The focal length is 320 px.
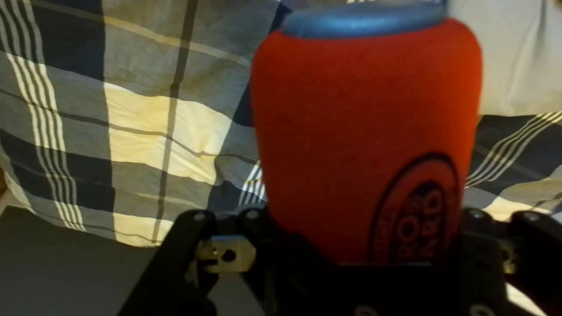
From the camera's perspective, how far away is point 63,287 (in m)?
1.054

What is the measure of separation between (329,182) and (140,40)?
1.068 ft

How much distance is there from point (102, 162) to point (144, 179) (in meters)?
0.067

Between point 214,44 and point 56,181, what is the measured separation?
1.302ft

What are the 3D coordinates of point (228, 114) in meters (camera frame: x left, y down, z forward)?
(0.073, -0.060, 0.429)

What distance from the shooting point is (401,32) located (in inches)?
3.52

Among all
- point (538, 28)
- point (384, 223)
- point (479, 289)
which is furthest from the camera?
point (538, 28)

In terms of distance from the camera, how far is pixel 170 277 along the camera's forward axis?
88mm

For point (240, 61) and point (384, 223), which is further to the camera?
point (240, 61)

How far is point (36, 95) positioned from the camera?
404 mm

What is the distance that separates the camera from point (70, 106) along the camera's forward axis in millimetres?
416

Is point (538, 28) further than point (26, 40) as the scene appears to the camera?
No

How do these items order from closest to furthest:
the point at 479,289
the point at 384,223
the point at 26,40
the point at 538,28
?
1. the point at 479,289
2. the point at 384,223
3. the point at 538,28
4. the point at 26,40

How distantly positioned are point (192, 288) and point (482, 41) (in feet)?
1.101

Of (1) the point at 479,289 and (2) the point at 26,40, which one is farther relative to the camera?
(2) the point at 26,40

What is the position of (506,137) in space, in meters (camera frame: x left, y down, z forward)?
(-0.285, -0.028, 0.413)

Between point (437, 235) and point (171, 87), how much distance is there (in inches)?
14.23

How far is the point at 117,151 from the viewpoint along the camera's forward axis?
483 mm

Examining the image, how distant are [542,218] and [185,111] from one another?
15.34 inches

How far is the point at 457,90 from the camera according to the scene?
9.0cm

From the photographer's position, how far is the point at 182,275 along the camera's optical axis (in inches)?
3.52

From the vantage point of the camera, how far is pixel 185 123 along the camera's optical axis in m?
0.442

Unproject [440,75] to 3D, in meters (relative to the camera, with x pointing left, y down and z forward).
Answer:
(-0.042, -0.023, 0.087)
